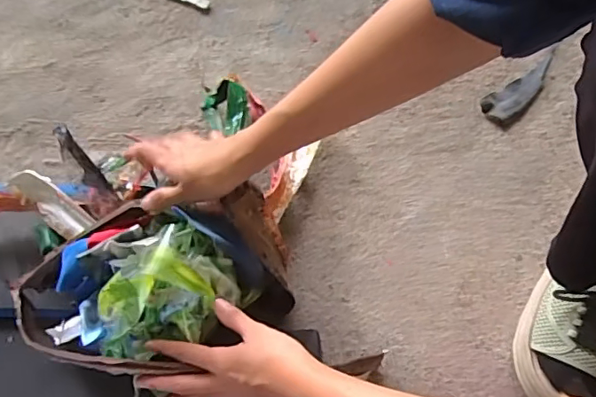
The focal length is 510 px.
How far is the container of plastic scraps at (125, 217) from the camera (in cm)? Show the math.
Endpoints: (19, 277), (279, 254)
Actual span ≈ 23.3 cm
Span in the image = √((279 - 19)² + (277 - 254)²) = 261 px
Depth = focal length · actual span / span in the image = 510 · 23.3 / 261 = 45.5 cm
